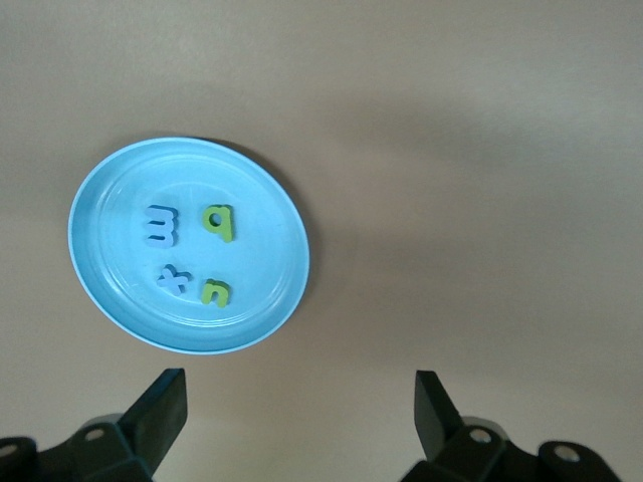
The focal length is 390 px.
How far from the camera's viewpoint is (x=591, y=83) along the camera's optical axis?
30.6 cm

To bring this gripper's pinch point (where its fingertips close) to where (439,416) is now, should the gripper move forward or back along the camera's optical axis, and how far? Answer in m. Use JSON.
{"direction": "back", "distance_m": 0.047}

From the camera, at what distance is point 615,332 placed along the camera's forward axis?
15.86 inches

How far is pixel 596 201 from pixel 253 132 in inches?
12.04

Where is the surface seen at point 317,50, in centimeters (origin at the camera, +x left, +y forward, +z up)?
(0.5, 29.1, 14.6)

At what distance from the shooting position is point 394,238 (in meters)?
0.35

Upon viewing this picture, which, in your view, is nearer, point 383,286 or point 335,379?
point 383,286

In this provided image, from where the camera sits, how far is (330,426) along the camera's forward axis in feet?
1.45

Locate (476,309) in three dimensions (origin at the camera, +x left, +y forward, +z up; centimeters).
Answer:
(-15.1, 38.6, -6.4)

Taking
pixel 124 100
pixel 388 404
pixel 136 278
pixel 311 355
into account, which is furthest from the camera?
pixel 388 404

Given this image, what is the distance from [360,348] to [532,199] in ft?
0.71

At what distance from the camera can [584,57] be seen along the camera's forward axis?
11.75 inches

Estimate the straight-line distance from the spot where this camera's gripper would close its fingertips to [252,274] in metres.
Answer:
0.20

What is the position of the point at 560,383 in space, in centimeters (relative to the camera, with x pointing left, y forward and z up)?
(-26.1, 42.8, -15.3)

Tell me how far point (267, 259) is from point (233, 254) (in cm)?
3.1

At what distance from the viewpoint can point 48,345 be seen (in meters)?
0.39

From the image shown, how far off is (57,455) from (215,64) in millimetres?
270

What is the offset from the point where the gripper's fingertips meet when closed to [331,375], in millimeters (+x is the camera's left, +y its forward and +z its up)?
(-17, 248, -75)

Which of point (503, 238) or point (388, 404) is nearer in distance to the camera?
point (503, 238)

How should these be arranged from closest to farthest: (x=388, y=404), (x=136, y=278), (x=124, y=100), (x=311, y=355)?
(x=124, y=100) < (x=136, y=278) < (x=311, y=355) < (x=388, y=404)

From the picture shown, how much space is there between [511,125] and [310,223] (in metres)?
0.18

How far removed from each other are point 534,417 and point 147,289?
446mm

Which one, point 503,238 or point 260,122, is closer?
point 260,122

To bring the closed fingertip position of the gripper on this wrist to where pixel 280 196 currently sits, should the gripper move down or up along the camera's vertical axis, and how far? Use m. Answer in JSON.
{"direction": "up", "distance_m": 0.101}

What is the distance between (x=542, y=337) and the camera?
0.40 metres

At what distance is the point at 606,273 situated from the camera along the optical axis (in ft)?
1.23

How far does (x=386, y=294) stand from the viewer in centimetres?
37.5
